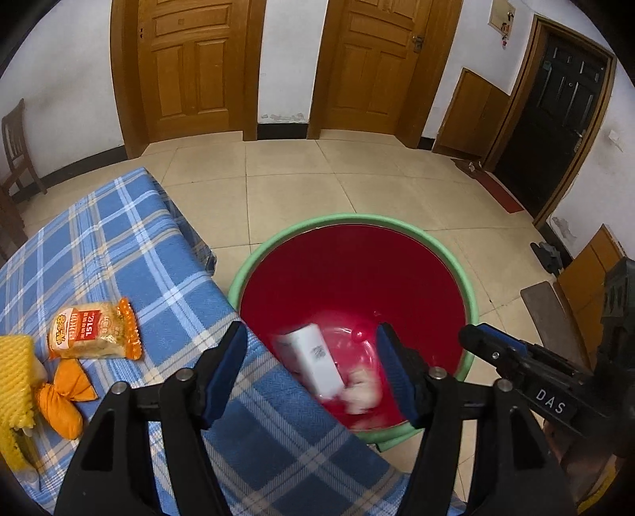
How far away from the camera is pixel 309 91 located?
131.3cm

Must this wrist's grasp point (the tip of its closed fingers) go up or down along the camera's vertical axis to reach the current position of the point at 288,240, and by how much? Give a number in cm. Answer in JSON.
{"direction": "up", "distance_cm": 5.9}

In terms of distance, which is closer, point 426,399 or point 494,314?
point 426,399

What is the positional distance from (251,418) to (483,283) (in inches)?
47.04

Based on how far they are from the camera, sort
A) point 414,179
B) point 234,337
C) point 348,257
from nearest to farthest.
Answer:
point 234,337, point 348,257, point 414,179

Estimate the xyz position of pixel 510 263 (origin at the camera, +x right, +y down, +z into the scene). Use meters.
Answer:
(1.151, 0.002, 1.099)

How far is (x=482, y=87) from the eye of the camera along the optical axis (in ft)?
4.285

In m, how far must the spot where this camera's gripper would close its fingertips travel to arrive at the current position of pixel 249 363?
0.054

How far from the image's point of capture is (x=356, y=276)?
1.173ft

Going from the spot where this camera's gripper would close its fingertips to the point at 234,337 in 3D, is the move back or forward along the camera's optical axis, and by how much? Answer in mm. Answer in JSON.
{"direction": "back", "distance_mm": 30}

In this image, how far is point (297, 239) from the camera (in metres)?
0.278

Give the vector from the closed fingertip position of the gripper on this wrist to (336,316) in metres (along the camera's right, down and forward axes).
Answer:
(0.041, 0.062, 0.308)

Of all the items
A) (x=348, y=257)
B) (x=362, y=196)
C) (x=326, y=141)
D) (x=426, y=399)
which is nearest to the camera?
(x=426, y=399)

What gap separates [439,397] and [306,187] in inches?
48.39

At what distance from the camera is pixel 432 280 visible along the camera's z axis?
0.266m

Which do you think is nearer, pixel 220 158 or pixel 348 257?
pixel 348 257

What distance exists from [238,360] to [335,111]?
199.8cm

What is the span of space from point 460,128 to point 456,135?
0.089 meters

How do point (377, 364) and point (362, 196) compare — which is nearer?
point (377, 364)

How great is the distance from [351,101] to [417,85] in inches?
23.31

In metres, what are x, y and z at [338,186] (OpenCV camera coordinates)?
(0.129, -0.408, 1.259)

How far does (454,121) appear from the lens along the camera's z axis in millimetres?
1611

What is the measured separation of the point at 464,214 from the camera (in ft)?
4.294

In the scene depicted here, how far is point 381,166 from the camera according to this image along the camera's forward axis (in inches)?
58.93

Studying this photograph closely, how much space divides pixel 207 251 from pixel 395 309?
1.357ft

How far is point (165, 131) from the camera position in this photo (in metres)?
1.389

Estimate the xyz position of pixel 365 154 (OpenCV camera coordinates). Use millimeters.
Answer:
(354, -758, 1566)
